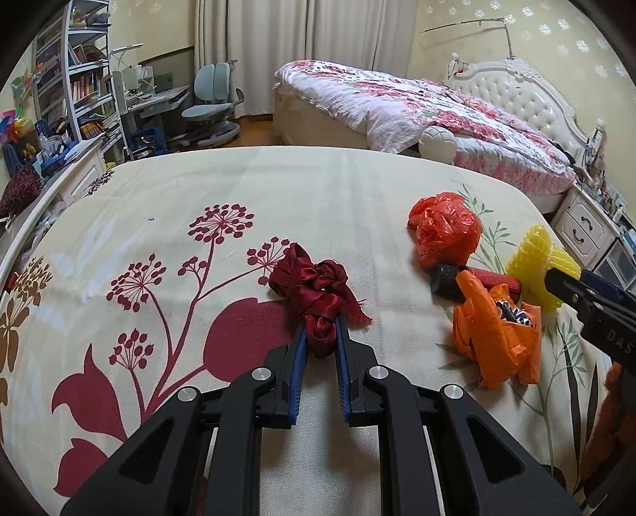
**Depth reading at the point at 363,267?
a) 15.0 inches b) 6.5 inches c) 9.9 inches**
b

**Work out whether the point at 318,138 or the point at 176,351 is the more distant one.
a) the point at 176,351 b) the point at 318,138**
b

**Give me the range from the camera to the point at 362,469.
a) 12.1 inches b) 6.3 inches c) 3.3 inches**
c

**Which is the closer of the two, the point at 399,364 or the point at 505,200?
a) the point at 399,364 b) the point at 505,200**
a

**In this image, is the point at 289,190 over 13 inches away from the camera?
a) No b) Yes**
a

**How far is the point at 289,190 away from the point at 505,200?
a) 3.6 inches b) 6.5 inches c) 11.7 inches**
c

